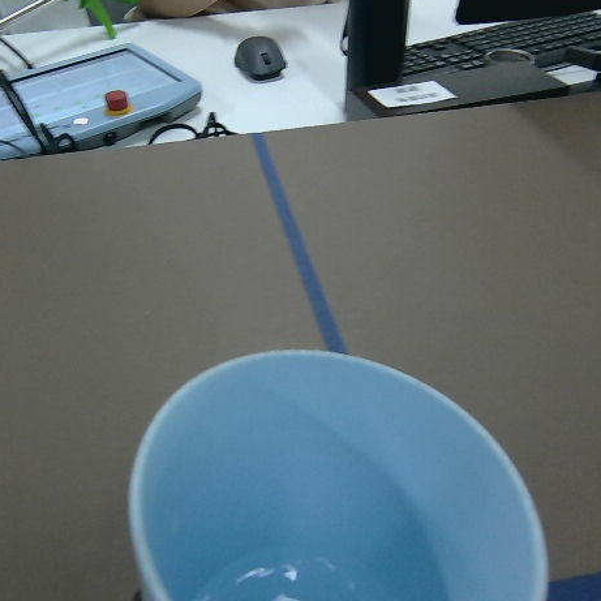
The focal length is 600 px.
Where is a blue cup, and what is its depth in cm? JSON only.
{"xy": [304, 476], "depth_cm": 17.9}
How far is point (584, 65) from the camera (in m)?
0.746
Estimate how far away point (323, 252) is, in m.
0.392
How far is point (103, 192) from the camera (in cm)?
45.9
